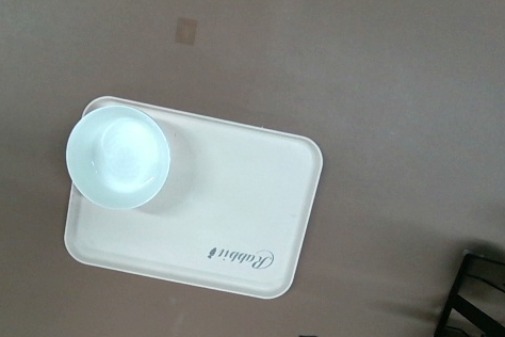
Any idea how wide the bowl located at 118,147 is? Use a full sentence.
The real-world width of the bowl located at 118,147 is close to 118 mm.
